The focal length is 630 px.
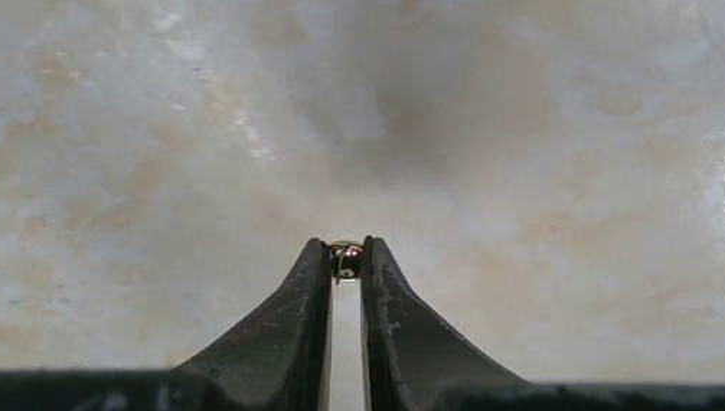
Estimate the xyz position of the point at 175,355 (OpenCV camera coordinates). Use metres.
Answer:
(-0.068, 0.054, 0.230)

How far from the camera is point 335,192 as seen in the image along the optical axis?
16.5 centimetres

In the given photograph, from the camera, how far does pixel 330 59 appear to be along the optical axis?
5.45 inches

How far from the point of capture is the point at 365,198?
0.165 meters

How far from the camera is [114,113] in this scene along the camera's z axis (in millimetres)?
157

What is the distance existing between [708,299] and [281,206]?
12.1cm

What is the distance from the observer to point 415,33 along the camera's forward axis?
131mm

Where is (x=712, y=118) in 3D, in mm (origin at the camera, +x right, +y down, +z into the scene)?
(78, -19, 136)

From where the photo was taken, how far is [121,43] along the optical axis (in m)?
0.143

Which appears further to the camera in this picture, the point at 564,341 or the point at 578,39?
the point at 564,341

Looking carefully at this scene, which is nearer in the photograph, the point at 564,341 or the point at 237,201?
the point at 237,201

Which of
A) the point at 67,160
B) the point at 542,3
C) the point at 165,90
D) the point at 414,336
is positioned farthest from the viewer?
the point at 67,160

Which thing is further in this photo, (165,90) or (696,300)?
(696,300)

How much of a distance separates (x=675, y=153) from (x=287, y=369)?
0.363 ft

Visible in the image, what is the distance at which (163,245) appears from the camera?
18.9 centimetres

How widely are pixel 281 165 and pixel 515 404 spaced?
13.4 centimetres

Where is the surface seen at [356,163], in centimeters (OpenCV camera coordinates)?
(-0.1, -1.1, 15.8)

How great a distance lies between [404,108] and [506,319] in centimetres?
8.1

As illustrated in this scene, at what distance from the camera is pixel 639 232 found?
161 millimetres

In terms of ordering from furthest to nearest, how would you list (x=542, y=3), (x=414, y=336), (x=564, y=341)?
(x=564, y=341) → (x=542, y=3) → (x=414, y=336)

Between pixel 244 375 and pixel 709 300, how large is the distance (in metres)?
0.150

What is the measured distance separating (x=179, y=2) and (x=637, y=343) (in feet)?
0.528

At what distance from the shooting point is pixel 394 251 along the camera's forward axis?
17.8 centimetres
